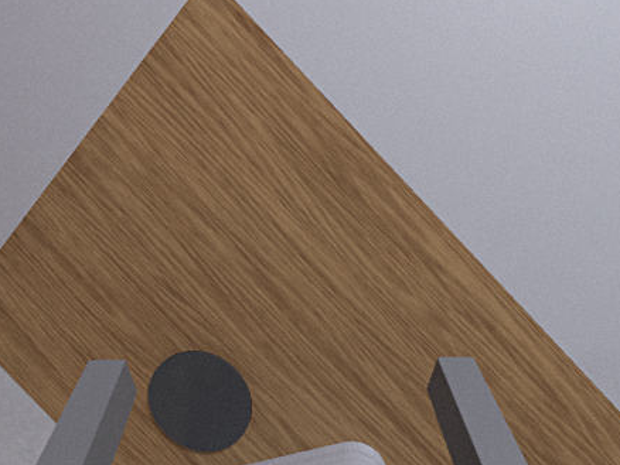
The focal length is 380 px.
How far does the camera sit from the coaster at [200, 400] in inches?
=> 11.8
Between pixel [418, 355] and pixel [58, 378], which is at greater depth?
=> pixel [58, 378]
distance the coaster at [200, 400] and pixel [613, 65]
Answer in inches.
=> 14.2
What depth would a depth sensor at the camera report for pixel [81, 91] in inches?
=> 11.4
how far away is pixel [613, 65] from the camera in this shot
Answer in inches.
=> 9.7
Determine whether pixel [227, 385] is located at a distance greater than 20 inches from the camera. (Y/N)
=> N
